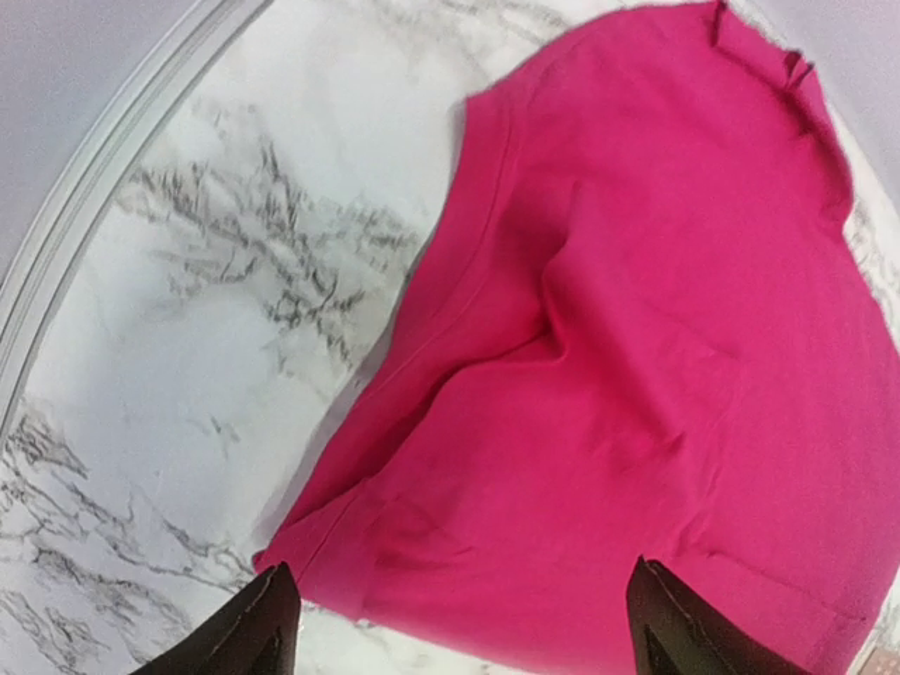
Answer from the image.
Question: fingertips to the garment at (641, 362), forward component along the gripper's pointing direction only? In meters, please. Leave out the unit.
Answer: 0.116

Question: How far do the fingertips need to slide left or right to match up with the garment? In meters, please. Leave out the unit. Use signs: + is right.
Answer: +0.079

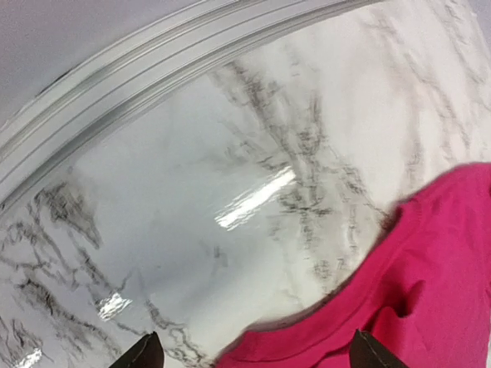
Question: fingertips to the garment at (420, 292), forward component along the gripper's pointing direction only? In meters, please. Leave out the unit.
Answer: 0.067

Question: How far do the fingertips need to slide left or right to match up with the garment at (420, 292)? In meters, please. Leave out the unit. Positive means right.
Answer: +0.120

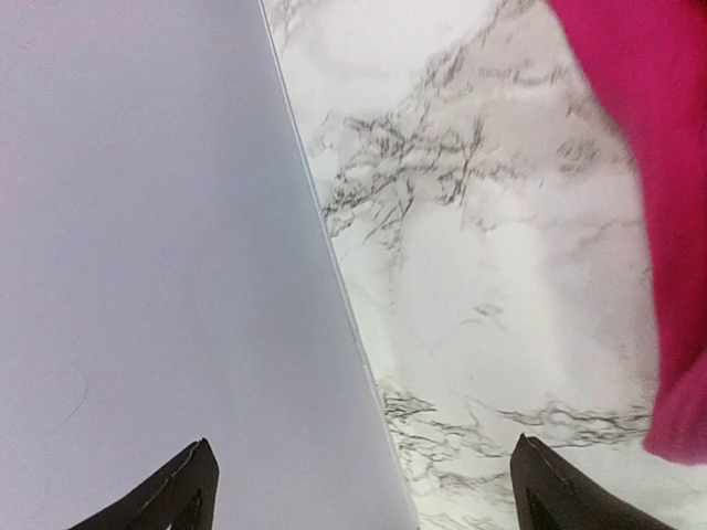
Question: fingertips to the garment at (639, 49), forward component along the gripper's pointing direction only? In meters, please. Leave out the unit.
Answer: 0.032

Question: How far do the fingertips need to slide left or right to match up with the garment? In meters, please. Leave out the unit. Count right as positive.
Answer: +0.080

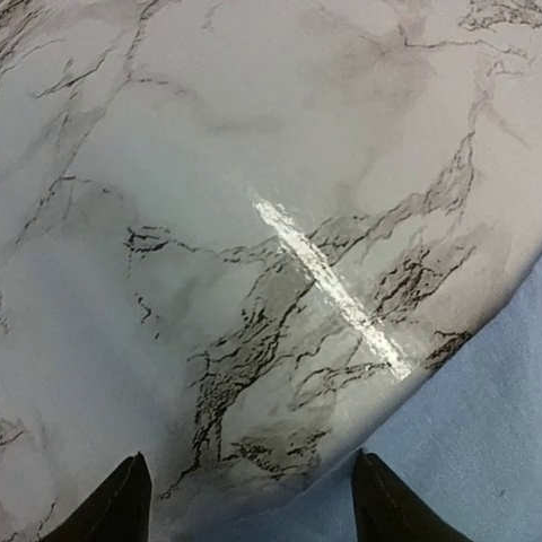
Question: fingertips to the blue cloth at (495, 440), forward component along the gripper's pointing direction only? In meters, please. Leave out the unit.
Answer: 0.007

Question: How far do the fingertips need to slide left or right to match up with the blue cloth at (495, 440)? In meters, please. Leave out the unit. Count right as positive.
Answer: +0.081

